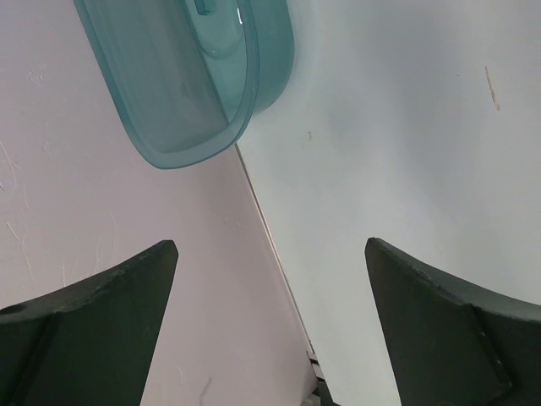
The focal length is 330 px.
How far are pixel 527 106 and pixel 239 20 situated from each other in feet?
0.786

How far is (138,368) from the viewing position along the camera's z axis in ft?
0.350

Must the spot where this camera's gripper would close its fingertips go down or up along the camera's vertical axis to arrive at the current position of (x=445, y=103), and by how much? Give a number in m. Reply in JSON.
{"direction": "up", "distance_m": 0.082}

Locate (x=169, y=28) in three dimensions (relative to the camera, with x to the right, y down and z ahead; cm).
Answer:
(-11.8, -20.1, 37.1)

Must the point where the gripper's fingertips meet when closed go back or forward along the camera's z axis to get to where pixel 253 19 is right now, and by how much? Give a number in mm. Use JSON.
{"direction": "forward", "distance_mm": 45}

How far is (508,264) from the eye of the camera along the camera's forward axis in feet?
0.703

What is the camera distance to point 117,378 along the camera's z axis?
0.303ft

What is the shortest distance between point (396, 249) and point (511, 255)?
0.140 metres

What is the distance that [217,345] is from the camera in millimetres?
420

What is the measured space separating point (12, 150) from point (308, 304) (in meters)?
0.344

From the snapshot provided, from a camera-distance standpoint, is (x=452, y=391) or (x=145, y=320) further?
(x=145, y=320)

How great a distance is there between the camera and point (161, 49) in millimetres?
380

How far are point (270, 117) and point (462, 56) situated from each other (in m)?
0.172

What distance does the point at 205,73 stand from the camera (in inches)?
14.33

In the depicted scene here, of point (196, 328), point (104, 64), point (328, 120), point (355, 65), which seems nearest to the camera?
point (355, 65)

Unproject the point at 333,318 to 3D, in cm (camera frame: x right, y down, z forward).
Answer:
(6.6, 12.4, 36.3)

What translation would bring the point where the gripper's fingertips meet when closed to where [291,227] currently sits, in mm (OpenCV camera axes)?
(21, 6, 209)

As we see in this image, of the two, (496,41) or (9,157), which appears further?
(9,157)

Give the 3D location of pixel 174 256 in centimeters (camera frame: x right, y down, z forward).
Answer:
(-4.4, 2.3, 14.7)

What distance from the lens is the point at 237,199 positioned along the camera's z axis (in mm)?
450

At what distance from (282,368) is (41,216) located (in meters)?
0.364

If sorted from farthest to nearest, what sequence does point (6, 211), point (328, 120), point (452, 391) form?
point (6, 211)
point (328, 120)
point (452, 391)

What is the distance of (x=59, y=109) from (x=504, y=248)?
0.413 metres

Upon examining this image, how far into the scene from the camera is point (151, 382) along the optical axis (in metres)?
0.367

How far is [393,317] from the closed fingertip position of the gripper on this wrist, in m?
0.060

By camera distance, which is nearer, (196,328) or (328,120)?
(328,120)

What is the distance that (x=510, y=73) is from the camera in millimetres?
179
